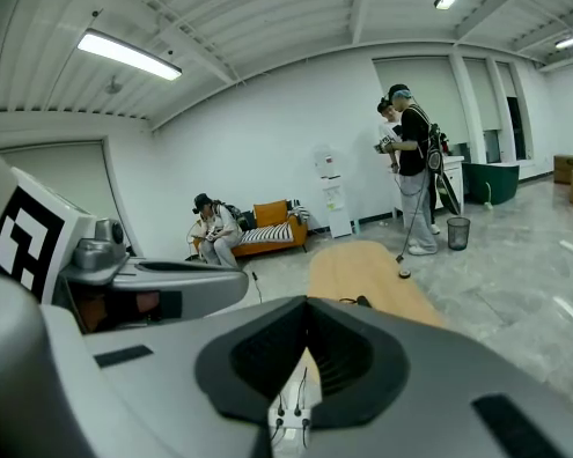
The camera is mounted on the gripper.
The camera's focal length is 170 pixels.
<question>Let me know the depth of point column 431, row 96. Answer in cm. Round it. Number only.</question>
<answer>178</answer>
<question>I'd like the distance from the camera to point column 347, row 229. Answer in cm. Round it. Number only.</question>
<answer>235</answer>
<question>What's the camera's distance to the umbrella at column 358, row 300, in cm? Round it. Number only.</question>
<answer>66</answer>
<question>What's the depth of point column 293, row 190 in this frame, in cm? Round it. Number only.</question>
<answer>262</answer>
